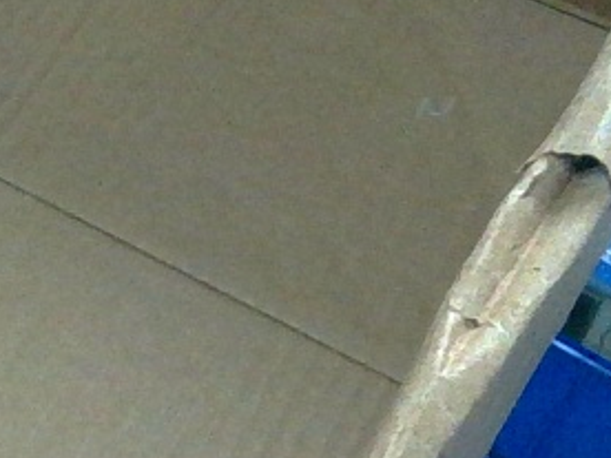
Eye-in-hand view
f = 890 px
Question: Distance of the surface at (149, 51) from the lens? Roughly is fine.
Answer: 13 in

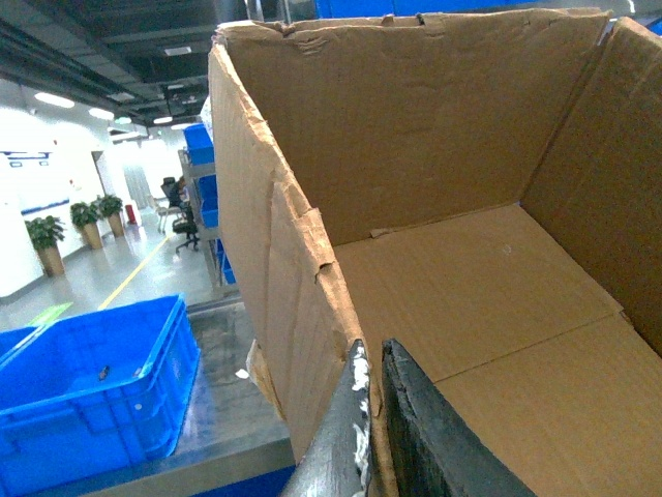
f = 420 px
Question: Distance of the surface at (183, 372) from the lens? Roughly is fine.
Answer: 32 in

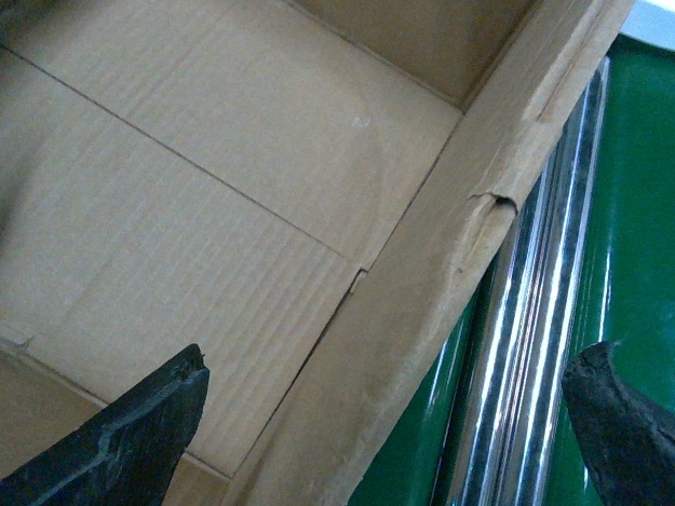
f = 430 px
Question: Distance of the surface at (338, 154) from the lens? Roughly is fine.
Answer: 12 in

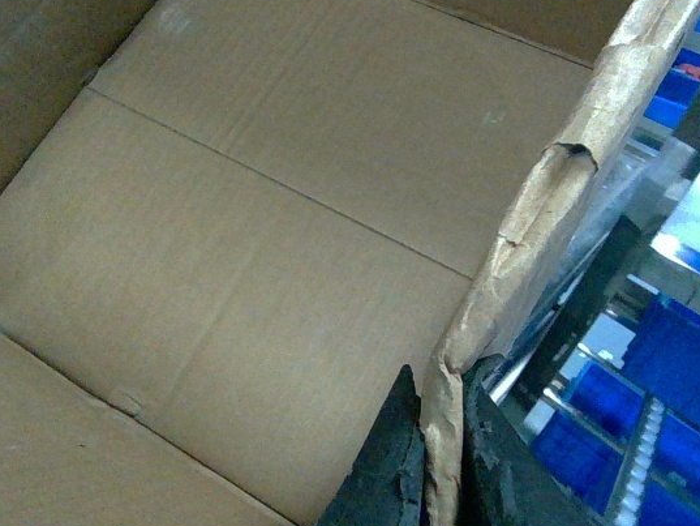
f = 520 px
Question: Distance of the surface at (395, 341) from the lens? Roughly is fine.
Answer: 10 in

